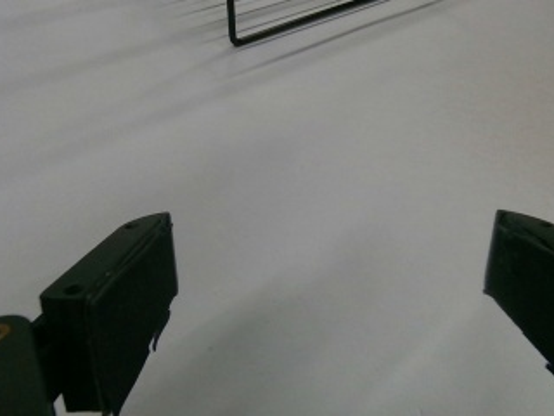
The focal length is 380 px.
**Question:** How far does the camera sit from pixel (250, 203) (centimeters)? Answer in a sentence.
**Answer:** Pixel (250, 203) lies at roughly 16.6cm from the camera.

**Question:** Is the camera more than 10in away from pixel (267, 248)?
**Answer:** Nope

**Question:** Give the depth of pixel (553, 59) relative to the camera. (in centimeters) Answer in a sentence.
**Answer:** Along the camera's viewing axis, pixel (553, 59) is 25.4cm out.

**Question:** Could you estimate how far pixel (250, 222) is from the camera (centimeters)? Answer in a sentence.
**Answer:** The distance from the camera to pixel (250, 222) is 16.0cm.

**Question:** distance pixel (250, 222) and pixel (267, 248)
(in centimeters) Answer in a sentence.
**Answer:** Between pixel (250, 222) and pixel (267, 248), the distance is 1.5cm.

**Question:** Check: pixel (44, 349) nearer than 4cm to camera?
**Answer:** Nope

